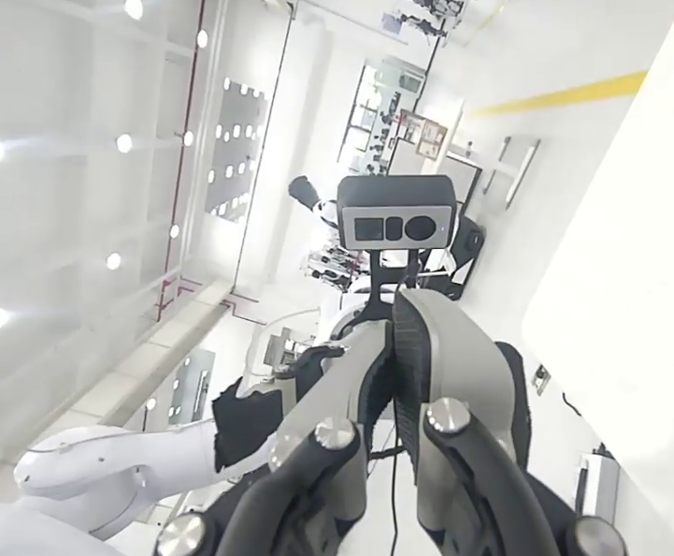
**If I'm looking through this camera, how far away is pixel (355, 236)?
1) 0.53 m 2) 0.24 m 3) 2.55 m 4) 1.17 m**
2

**Checking: how far is pixel (262, 149) from my camera right now?
1) 14.57 m 2) 7.64 m**
2

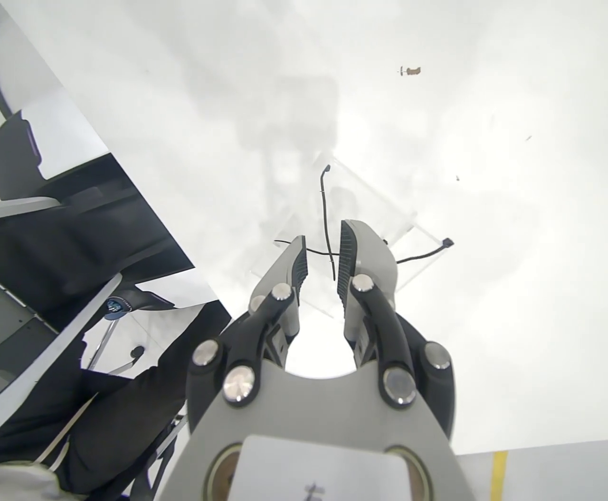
**If I'm looking through this camera, how far away is pixel (183, 104)?
1) 0.28 m 2) 0.56 m 3) 0.14 m**
3

**Checking: how far is pixel (435, 175) from my camera right now?
1) 0.04 m 2) 0.08 m 3) 0.29 m 4) 0.15 m**
4

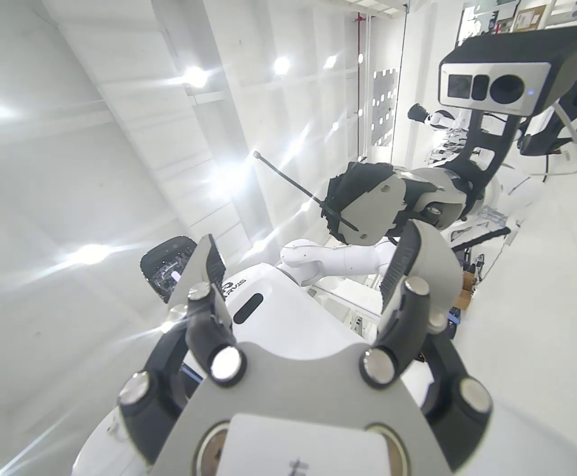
**If I'm looking through this camera, how far away is pixel (408, 45)?
1) 2.54 m 2) 0.54 m 3) 1.17 m 4) 5.47 m**
4

**Checking: how far is pixel (229, 44) from my camera right now?
1) 3.66 m 2) 2.56 m**
1

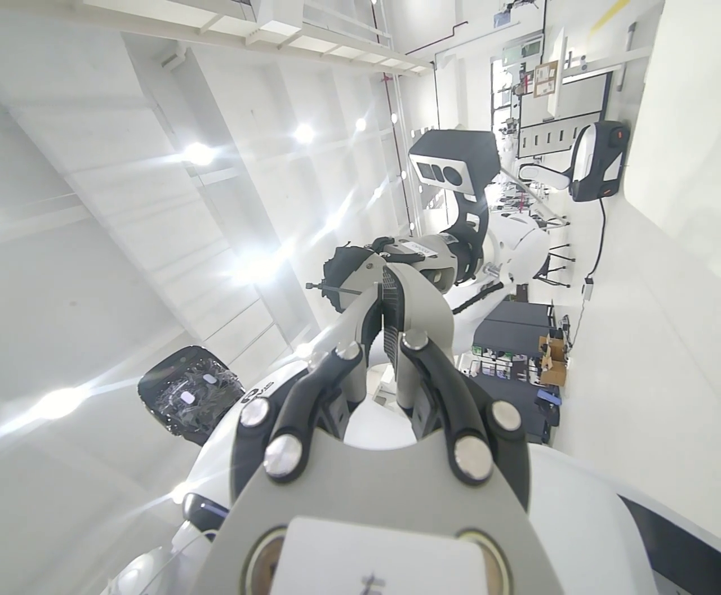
**If I'm looking through this camera, how far away is pixel (187, 75)?
1) 2.31 m 2) 3.76 m**
2

**Checking: how far is pixel (403, 190) from my camera right now?
1) 7.87 m 2) 4.41 m 3) 14.05 m 4) 25.10 m**
1

